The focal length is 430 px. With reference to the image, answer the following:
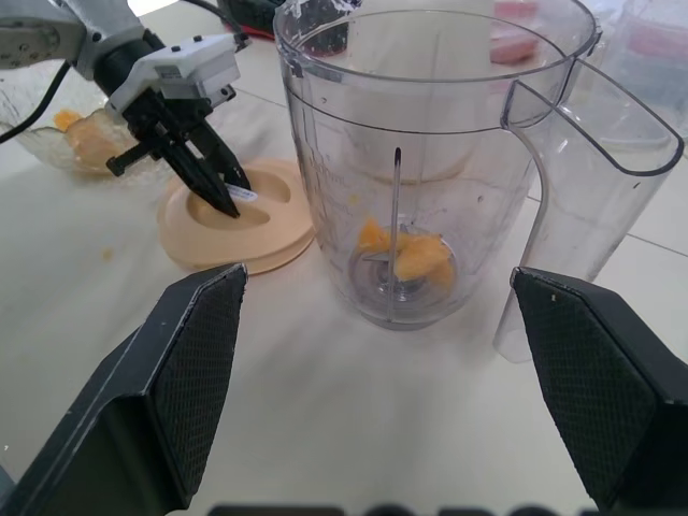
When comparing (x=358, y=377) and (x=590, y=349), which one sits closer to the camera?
(x=590, y=349)

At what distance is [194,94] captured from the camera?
265 mm

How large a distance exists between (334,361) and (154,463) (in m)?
0.21

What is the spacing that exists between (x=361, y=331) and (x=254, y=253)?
102mm

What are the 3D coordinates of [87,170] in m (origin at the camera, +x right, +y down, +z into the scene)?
(-0.237, -0.082, 0.397)

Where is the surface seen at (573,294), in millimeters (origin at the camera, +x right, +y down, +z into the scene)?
(44, 7, 77)

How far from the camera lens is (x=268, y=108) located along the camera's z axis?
0.50m

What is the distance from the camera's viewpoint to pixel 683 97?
0.40 m

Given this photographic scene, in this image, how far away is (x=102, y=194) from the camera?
1.294 feet

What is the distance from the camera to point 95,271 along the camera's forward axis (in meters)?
0.33

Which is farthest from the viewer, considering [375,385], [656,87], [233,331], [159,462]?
[656,87]

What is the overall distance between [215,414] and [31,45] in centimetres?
30.0

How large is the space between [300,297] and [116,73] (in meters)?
0.20

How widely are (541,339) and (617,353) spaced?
0.080 feet

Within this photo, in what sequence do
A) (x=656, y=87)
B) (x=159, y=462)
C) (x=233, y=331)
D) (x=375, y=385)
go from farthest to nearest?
(x=656, y=87)
(x=375, y=385)
(x=233, y=331)
(x=159, y=462)

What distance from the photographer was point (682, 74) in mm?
378

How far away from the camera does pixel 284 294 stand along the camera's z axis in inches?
12.03

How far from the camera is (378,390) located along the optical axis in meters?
0.25

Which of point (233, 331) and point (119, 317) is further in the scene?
point (119, 317)

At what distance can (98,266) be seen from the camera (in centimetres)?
33.4

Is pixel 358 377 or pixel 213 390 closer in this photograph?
pixel 213 390

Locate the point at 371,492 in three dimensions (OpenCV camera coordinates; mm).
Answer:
(17, 121, 214)

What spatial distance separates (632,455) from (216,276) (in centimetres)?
7.7
